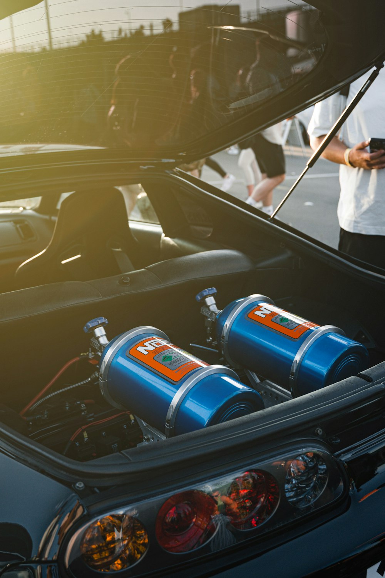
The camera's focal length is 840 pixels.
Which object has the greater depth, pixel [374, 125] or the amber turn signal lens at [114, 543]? pixel [374, 125]
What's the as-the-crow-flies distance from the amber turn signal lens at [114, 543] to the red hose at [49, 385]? 0.53 meters
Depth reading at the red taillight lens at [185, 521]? 1.32 meters
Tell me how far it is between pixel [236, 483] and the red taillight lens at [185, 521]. 0.10 meters
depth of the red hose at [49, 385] 1.75 meters
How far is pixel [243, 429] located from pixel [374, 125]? 1.19 meters
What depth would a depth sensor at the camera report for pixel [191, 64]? 1.85 meters
